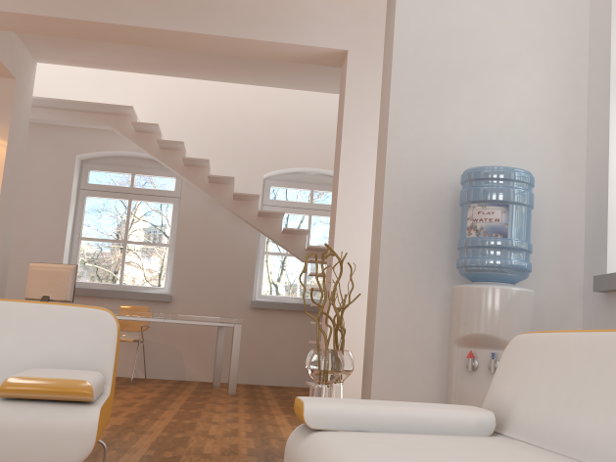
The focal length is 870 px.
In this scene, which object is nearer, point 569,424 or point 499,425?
point 569,424

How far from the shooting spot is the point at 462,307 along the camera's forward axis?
13.7 ft

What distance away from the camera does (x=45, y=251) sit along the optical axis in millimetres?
10720

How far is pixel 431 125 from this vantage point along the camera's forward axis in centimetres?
465

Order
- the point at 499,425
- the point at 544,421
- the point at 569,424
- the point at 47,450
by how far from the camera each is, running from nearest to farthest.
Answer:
the point at 569,424 → the point at 544,421 → the point at 499,425 → the point at 47,450

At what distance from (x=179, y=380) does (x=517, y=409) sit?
8.67m

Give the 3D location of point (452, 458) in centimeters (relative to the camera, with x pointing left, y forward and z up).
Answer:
(-30, 181, -47)

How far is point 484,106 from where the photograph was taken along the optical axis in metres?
4.68

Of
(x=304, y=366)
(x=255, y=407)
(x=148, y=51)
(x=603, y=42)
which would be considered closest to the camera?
(x=603, y=42)

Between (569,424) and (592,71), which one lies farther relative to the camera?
(592,71)

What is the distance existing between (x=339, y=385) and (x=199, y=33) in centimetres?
360

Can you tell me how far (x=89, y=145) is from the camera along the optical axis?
1091cm

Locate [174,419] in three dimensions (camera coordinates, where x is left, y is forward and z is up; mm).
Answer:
(887, 5980, -1261)

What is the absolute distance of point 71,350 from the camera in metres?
3.26

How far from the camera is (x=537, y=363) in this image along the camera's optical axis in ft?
7.74

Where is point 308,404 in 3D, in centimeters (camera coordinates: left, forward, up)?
(0, 233, -46)

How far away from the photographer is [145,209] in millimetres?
12968

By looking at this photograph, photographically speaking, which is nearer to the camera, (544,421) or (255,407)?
(544,421)

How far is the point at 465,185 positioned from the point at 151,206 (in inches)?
362

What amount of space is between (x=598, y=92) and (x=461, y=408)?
108 inches

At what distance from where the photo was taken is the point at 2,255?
361 inches

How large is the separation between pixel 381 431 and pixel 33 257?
9.07 metres

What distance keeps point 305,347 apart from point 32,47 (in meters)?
4.68
